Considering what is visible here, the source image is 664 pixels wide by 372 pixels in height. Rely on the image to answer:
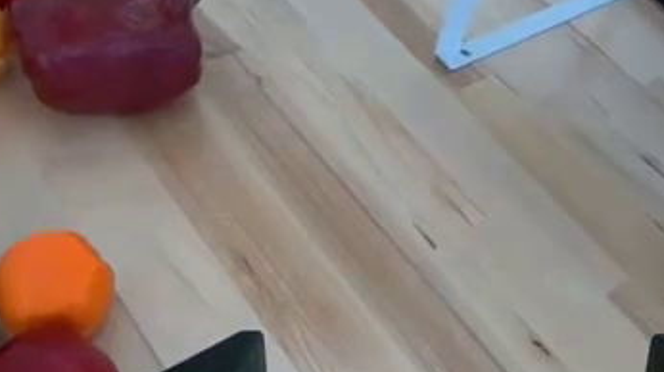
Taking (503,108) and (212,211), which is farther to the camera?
(503,108)

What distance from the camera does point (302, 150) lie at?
335mm

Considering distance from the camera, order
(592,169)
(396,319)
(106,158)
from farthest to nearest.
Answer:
(592,169)
(106,158)
(396,319)

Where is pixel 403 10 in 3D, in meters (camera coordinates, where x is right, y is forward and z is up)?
(0.048, 0.419, 0.113)

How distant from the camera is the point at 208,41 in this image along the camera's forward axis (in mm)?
374

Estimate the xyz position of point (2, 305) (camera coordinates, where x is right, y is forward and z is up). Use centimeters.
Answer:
(-11.8, 23.5, -4.4)

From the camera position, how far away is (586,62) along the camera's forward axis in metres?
0.42

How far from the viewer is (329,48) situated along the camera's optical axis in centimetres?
38.6

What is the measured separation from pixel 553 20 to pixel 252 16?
207mm

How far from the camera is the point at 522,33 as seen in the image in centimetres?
42.2

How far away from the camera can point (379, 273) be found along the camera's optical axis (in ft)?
0.97

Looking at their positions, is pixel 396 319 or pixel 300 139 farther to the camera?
pixel 300 139

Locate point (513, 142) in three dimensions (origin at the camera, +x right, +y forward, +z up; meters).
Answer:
(0.107, 0.362, 0.025)

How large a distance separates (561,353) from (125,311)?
0.20 m

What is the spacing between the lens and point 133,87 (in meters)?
0.31

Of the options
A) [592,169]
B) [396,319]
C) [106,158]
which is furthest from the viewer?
[592,169]

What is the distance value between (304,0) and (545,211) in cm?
20.0

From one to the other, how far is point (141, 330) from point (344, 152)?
0.451ft

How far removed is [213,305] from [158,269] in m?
0.03

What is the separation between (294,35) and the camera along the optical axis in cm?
38.8

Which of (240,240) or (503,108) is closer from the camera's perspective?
(240,240)

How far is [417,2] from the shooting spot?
1.399 ft

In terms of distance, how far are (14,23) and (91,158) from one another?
2.54 inches
